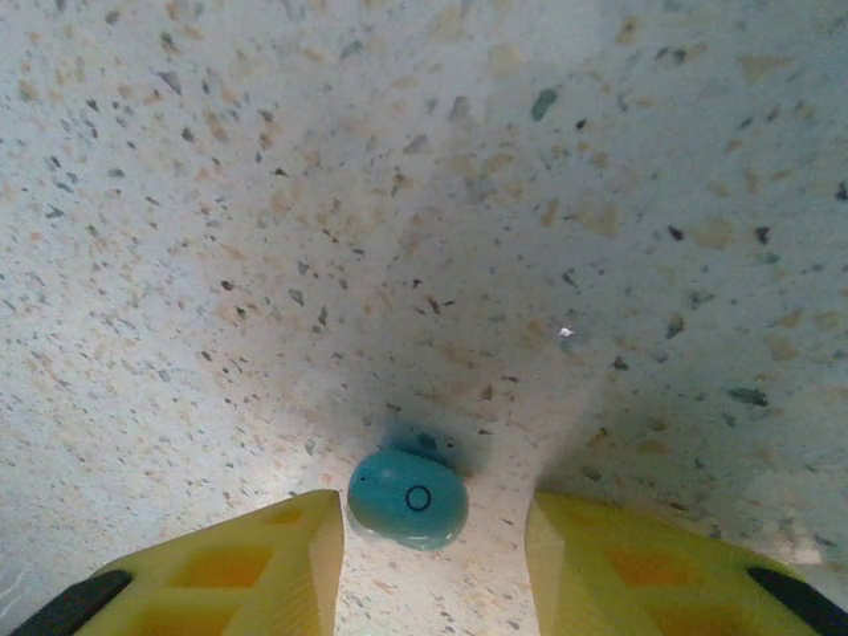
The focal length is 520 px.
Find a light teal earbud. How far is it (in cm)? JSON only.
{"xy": [407, 497], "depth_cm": 8.5}
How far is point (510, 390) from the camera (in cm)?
7.7
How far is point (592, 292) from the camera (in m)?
0.063
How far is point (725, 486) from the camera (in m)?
0.072
